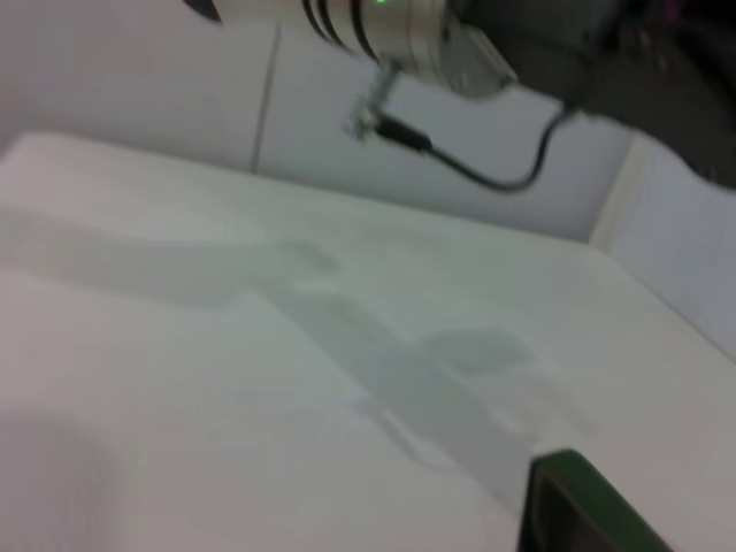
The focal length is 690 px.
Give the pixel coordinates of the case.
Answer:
(588, 507)

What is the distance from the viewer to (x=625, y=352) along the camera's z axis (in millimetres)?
538

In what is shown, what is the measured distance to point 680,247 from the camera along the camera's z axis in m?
0.64

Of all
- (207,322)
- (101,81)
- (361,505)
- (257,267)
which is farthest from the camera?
(101,81)

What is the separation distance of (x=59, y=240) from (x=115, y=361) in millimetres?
125

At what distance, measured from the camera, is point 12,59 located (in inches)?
21.83

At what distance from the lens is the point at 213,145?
622 millimetres

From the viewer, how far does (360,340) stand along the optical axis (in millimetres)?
432

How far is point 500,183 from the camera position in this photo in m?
0.70

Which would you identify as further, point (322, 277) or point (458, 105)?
point (458, 105)

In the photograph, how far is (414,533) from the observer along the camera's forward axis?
303 millimetres

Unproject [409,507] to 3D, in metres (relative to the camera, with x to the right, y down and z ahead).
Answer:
(0.015, 0.104, 0.316)

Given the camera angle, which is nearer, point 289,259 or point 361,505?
point 361,505

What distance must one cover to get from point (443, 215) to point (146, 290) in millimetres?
357

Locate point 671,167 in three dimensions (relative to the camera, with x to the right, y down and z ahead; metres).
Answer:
(0.277, -0.104, 0.660)

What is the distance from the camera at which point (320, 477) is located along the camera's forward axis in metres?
0.31

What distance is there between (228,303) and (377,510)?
17.1 cm

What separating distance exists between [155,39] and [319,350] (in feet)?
1.05
